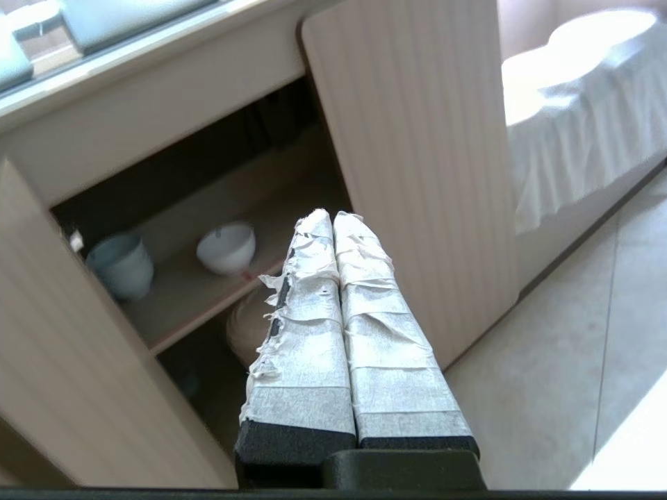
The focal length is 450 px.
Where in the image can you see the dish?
[226, 247]

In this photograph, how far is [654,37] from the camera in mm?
1259

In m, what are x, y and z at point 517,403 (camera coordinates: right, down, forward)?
(0.416, 0.350, 1.052)

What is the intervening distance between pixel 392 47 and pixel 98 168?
46.7 cm

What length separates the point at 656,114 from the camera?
1.392 metres

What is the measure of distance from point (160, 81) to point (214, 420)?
86.1 centimetres

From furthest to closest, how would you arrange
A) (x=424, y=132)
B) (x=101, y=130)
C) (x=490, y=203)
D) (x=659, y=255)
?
(x=659, y=255) → (x=490, y=203) → (x=424, y=132) → (x=101, y=130)

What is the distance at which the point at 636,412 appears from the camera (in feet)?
3.180

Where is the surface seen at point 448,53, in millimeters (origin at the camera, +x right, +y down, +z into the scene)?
(192, -333, 782)

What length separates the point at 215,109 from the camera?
0.571m

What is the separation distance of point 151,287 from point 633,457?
100.3 centimetres

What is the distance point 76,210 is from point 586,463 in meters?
1.129

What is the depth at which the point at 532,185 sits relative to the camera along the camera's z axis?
1.111 m

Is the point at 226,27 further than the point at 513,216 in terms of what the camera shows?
No

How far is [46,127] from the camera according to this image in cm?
46.4

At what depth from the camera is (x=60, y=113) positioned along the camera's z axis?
1.537 ft

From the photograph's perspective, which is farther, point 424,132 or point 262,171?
point 262,171

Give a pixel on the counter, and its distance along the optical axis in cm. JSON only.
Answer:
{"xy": [78, 69], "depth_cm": 48.2}

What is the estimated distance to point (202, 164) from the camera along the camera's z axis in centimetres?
99.4
